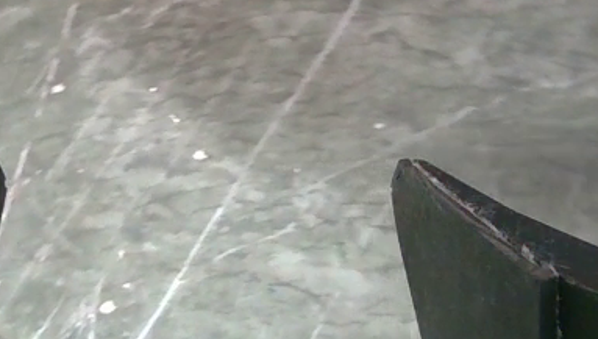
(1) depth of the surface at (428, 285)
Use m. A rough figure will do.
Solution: Approximately 0.13 m
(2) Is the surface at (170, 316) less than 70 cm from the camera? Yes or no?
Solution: Yes
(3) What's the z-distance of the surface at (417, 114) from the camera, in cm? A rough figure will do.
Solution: Approximately 35 cm
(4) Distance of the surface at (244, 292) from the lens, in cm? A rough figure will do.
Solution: Approximately 35 cm
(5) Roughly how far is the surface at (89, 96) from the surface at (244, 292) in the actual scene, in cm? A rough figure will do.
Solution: Approximately 16 cm
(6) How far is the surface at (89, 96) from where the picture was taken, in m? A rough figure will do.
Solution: Approximately 0.40 m
